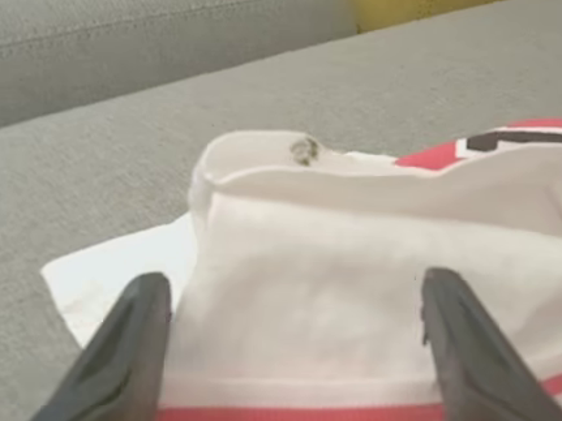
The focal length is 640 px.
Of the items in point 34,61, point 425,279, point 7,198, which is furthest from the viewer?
point 34,61

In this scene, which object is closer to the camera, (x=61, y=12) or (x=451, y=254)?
(x=451, y=254)

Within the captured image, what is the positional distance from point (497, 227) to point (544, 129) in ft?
0.09

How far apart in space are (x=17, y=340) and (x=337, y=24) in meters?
0.44

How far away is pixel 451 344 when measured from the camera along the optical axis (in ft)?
0.29

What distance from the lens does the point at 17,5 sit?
405 millimetres

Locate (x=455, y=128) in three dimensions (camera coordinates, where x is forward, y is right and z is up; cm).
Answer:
(27.4, 7.5, 3.5)

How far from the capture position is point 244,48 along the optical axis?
0.48 metres

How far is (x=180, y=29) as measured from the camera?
450 mm

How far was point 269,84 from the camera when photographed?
297 mm

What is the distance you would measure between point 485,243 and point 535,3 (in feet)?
1.14

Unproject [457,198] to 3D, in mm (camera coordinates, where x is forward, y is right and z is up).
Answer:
(127, 35, 2)

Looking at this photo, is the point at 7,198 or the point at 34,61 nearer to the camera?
the point at 7,198

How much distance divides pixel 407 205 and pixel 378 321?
25 mm

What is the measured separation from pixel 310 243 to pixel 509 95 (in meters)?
0.22

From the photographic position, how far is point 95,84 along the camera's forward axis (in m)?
0.42

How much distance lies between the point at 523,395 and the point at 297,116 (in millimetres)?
207

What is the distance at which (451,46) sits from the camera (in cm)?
34.1

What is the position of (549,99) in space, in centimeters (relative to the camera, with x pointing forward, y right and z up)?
(30.0, 12.7, 5.3)

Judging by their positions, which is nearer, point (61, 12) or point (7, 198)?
point (7, 198)

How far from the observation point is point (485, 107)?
11.36 inches

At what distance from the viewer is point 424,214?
0.412 ft

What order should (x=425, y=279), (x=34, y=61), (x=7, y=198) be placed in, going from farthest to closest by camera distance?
1. (x=34, y=61)
2. (x=7, y=198)
3. (x=425, y=279)
